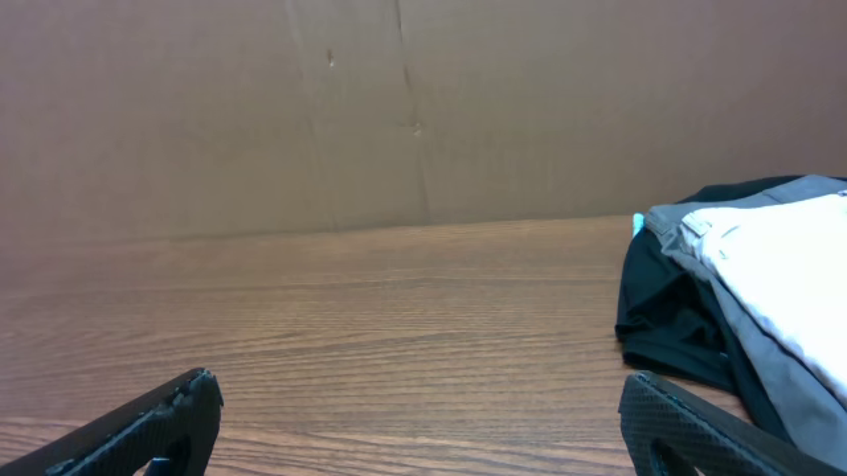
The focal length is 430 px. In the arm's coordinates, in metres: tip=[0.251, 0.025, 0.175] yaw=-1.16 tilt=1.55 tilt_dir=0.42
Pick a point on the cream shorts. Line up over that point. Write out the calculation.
Cream shorts: at (794, 251)
Going straight down, the gripper lands: below the image
Error right in the image ~ 0.283 m
Error up in the image ~ 0.232 m
Image right, in the arm's axes = (cos(yaw), sin(yaw)) = (cos(-1.16), sin(-1.16)) = (0.399, -0.917)
Image up, in the arm's axes = (-sin(yaw), cos(yaw)) = (0.917, 0.399)
Move = error right * image right + error up * image up = 0.283 * (0.399, -0.917) + 0.232 * (0.917, 0.399) = (0.326, -0.167) m
Goal = tip + move = (0.251, 0.025) + (0.326, -0.167) = (0.577, -0.142) m
Distance to move = sqrt(0.326**2 + (-0.167)**2) = 0.366 m
Already lined up (within 0.02 m)? 0.366 >= 0.02, so no
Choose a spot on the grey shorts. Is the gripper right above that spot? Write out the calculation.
Grey shorts: at (776, 351)
Going straight down, the gripper lands: below the image
Error right in the image ~ 0.220 m
Error up in the image ~ 0.154 m
Image right, in the arm's axes = (cos(yaw), sin(yaw)) = (cos(-1.16), sin(-1.16)) = (0.399, -0.917)
Image up, in the arm's axes = (-sin(yaw), cos(yaw)) = (0.917, 0.399)
Move = error right * image right + error up * image up = 0.220 * (0.399, -0.917) + 0.154 * (0.917, 0.399) = (0.229, -0.140) m
Goal = tip + move = (0.251, 0.025) + (0.229, -0.140) = (0.480, -0.115) m
Distance to move = sqrt(0.229**2 + (-0.140)**2) = 0.268 m
Lined up (within 0.02 m)? 0.268 >= 0.02, so no
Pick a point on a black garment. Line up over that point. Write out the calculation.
Black garment: at (668, 311)
Going straight down, the gripper lands: below the image
Error right in the image ~ 0.191 m
Error up in the image ~ 0.230 m
Image right, in the arm's axes = (cos(yaw), sin(yaw)) = (cos(-1.16), sin(-1.16)) = (0.399, -0.917)
Image up, in the arm's axes = (-sin(yaw), cos(yaw)) = (0.917, 0.399)
Move = error right * image right + error up * image up = 0.191 * (0.399, -0.917) + 0.230 * (0.917, 0.399) = (0.287, -0.083) m
Goal = tip + move = (0.251, 0.025) + (0.287, -0.083) = (0.538, -0.058) m
Distance to move = sqrt(0.287**2 + (-0.083)**2) = 0.299 m
Already lined up (within 0.02 m)? 0.299 >= 0.02, so no
